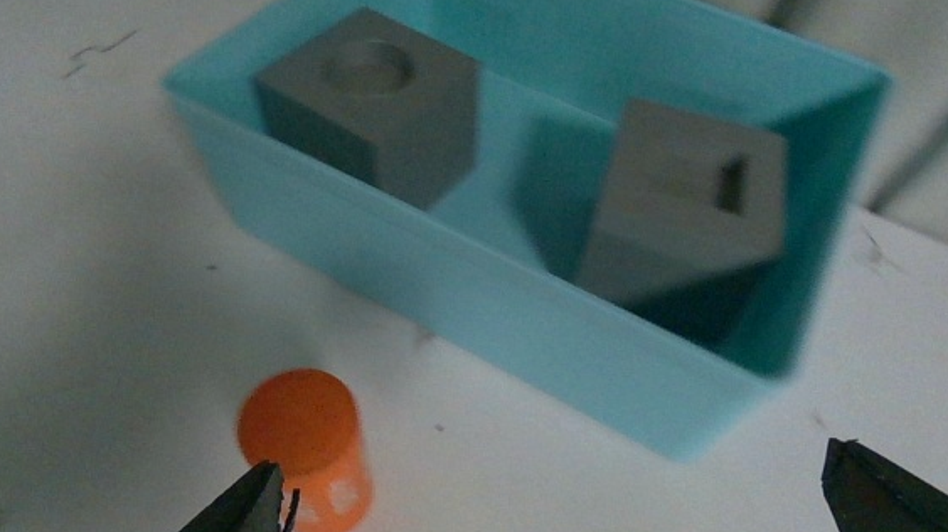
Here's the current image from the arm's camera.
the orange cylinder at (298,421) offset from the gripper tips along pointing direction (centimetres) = 12.2
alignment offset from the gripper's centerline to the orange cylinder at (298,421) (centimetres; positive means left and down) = (7.4, 9.0)
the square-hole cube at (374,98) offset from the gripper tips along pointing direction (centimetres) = 28.6
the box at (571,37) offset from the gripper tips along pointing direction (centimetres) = 40.2
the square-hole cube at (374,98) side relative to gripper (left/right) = left
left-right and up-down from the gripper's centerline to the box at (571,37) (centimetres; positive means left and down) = (-5.6, -0.8)
